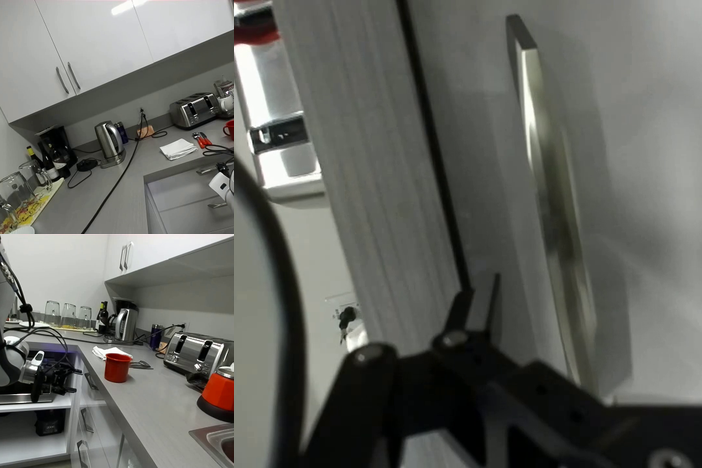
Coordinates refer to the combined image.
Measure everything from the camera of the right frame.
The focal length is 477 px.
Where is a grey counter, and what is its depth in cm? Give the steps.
Position in the image: (372, 170)
Edge pixels: (324, 182), (430, 157)
Size in the image = sqrt((430 - 324)^2 + (182 - 157)^2) = 109 px
Actual size ≈ 3.6 cm
Distance from the camera = focal length * actual size / size in the image = 477 * 3.6 / 109 = 15.8 cm
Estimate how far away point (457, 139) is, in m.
0.185
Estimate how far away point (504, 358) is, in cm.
10.8
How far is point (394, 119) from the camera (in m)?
0.162
